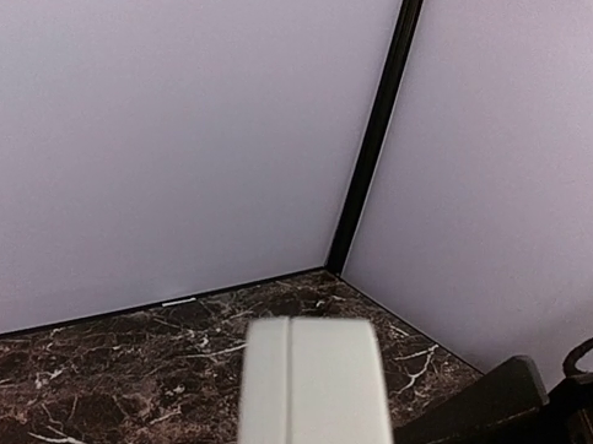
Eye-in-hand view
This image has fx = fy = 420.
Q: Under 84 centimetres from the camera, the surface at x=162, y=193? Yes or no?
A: yes
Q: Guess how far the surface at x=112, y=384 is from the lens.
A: 45 centimetres
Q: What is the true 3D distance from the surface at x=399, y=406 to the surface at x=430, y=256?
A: 35 centimetres
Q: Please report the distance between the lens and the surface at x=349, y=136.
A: 84 centimetres
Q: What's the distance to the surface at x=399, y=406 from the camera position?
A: 54 centimetres
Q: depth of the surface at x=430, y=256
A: 81 centimetres
